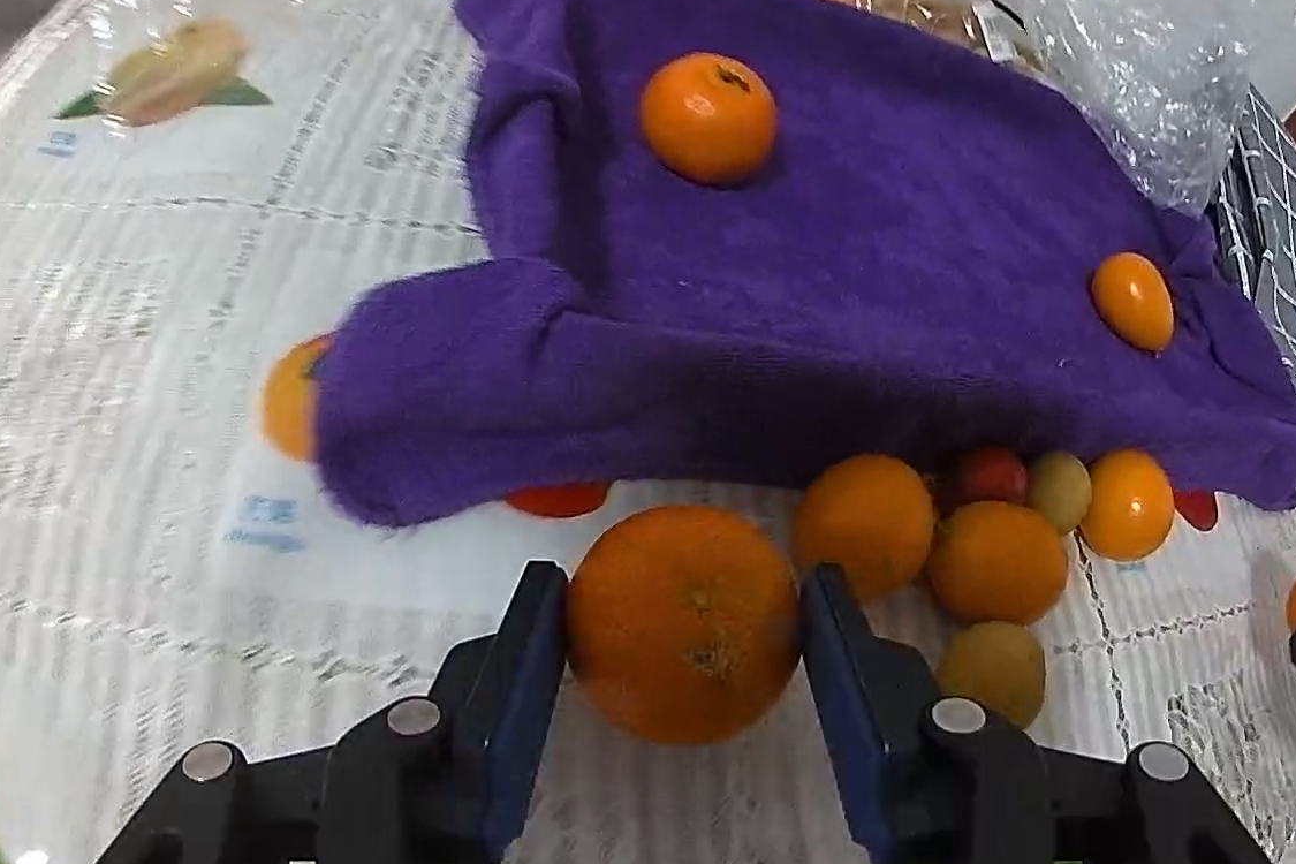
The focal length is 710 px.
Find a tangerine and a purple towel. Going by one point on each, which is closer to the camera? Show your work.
Tangerine: at (706, 118), depth ≈ 19.5 cm
Purple towel: at (869, 249), depth ≈ 22.7 cm
Depths: 19.5 < 22.7
Closer: tangerine
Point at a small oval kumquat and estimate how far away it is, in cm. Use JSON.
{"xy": [1132, 298], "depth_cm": 23.8}
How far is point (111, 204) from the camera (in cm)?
15.3
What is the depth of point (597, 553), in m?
0.11
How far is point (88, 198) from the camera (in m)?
0.15
